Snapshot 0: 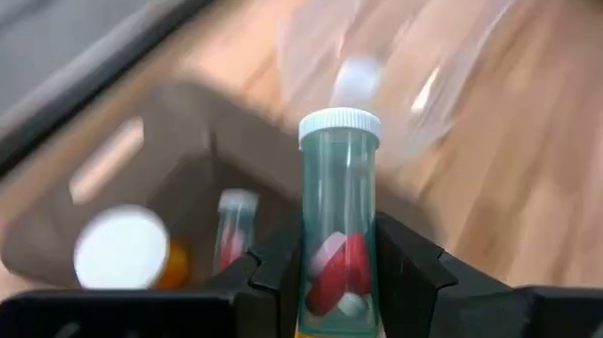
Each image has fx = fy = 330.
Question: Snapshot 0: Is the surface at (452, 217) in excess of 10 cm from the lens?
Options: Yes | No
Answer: Yes

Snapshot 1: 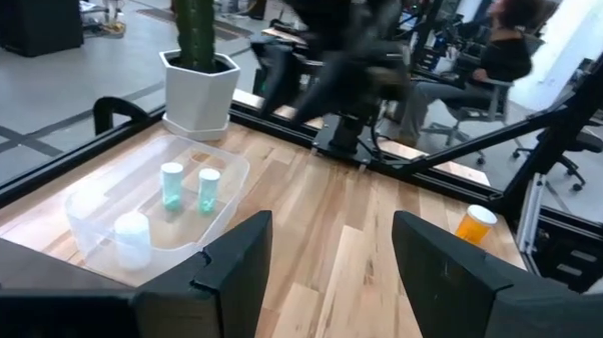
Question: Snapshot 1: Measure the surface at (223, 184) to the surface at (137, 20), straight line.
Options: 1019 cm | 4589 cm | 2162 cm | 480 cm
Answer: 480 cm

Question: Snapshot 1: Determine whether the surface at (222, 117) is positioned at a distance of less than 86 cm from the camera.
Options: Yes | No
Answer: Yes

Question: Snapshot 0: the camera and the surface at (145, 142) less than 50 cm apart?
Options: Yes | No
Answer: Yes

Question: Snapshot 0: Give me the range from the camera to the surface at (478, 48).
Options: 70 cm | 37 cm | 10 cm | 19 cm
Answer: 37 cm

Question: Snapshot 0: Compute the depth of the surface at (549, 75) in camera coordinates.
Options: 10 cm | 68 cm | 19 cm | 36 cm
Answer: 36 cm

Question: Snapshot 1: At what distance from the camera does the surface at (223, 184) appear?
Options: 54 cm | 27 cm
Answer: 54 cm

